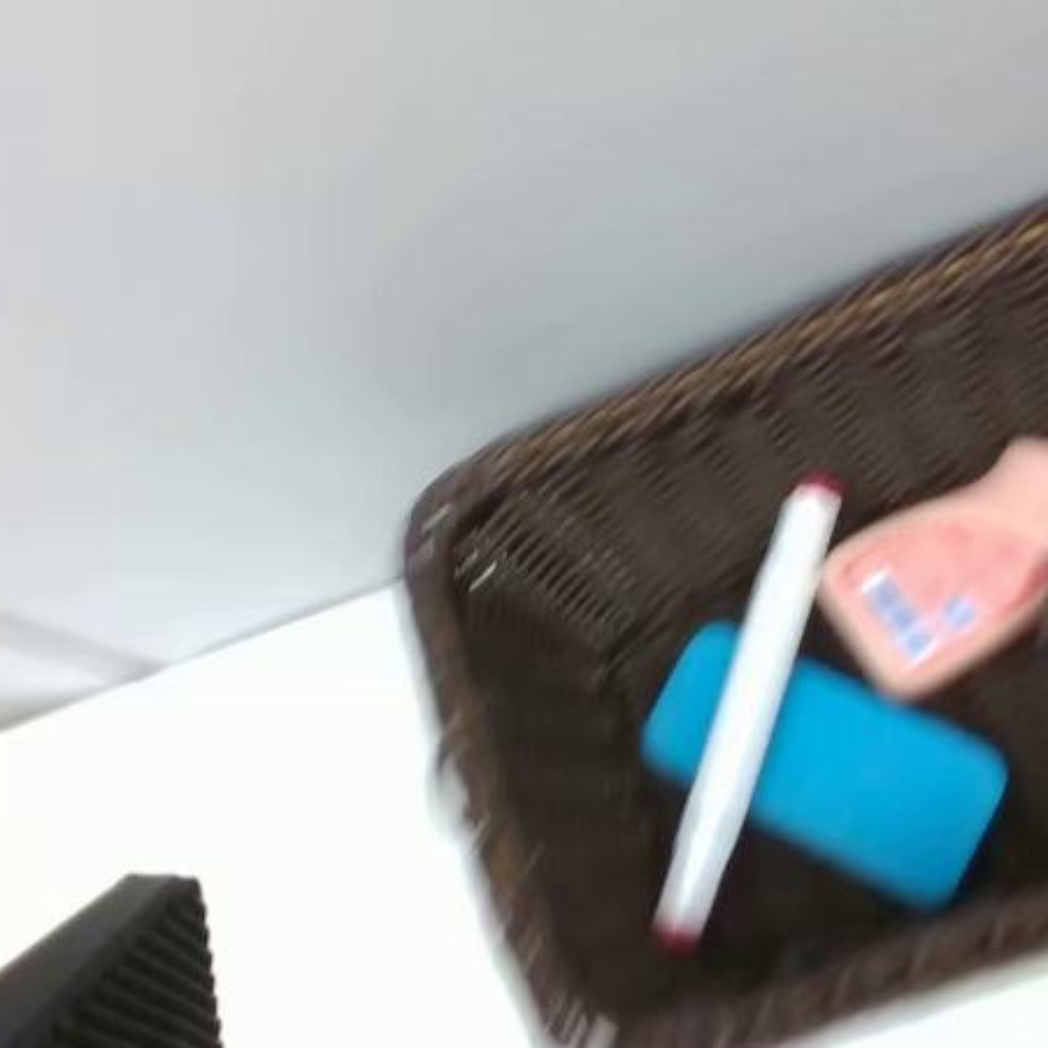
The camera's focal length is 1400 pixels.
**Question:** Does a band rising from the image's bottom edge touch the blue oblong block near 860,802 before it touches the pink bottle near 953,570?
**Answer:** yes

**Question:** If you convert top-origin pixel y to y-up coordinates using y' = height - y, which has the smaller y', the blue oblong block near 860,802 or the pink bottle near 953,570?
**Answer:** the blue oblong block

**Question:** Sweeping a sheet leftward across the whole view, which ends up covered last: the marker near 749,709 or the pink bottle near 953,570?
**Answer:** the marker

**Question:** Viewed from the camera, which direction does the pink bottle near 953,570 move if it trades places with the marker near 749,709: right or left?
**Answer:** left

